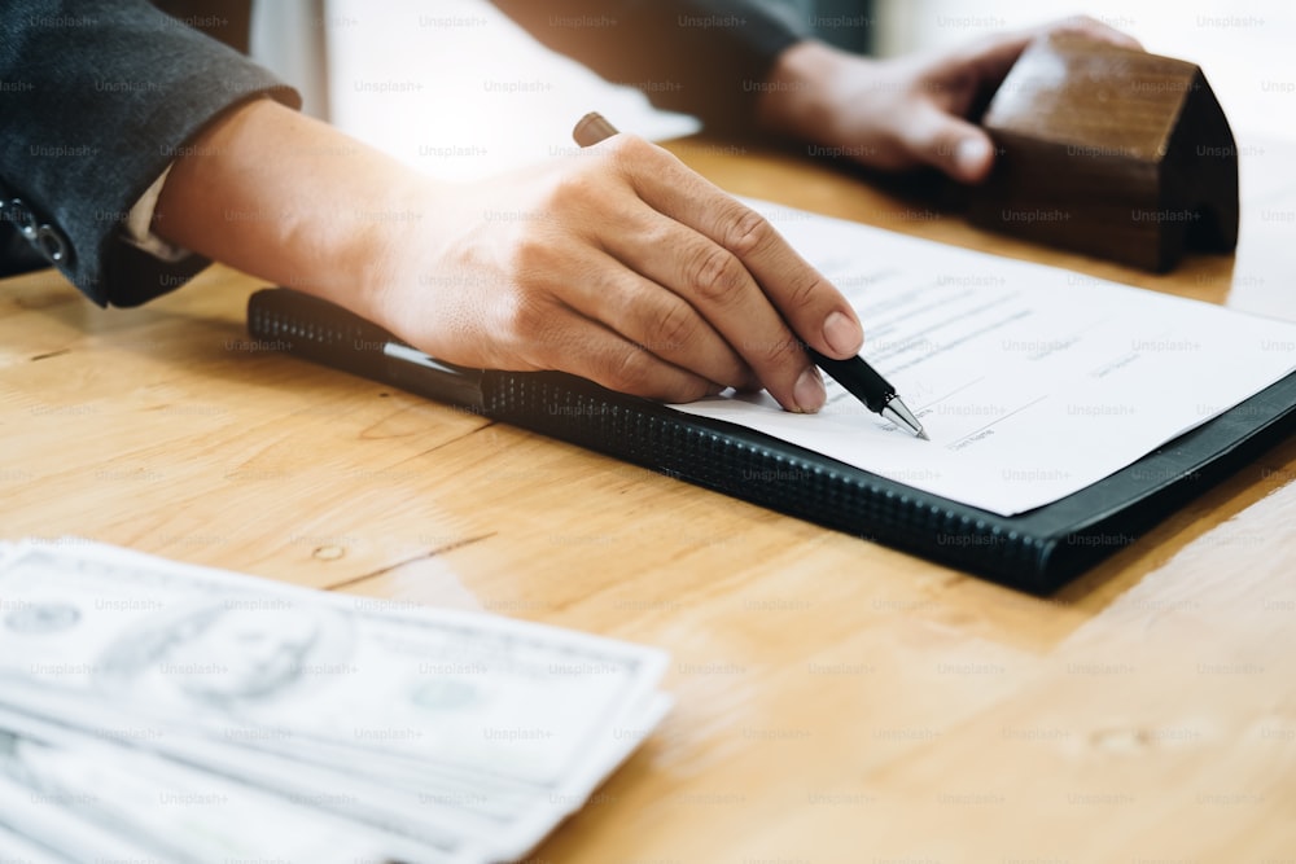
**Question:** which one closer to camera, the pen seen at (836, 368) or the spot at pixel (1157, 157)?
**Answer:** Of the pen seen at (836, 368) and the spot at pixel (1157, 157), the shallower in depth is the pen seen at (836, 368).

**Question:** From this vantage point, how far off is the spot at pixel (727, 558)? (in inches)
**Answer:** The estimated depth of the spot at pixel (727, 558) from the camera is 19.2 in.

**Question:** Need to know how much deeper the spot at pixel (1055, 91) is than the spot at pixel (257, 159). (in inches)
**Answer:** Measured from the camera, the spot at pixel (1055, 91) sits behind the spot at pixel (257, 159) by 4.8 in.

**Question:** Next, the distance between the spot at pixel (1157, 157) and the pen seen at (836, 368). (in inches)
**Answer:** As the crow flies, the spot at pixel (1157, 157) to the pen seen at (836, 368) is 8.5 in.

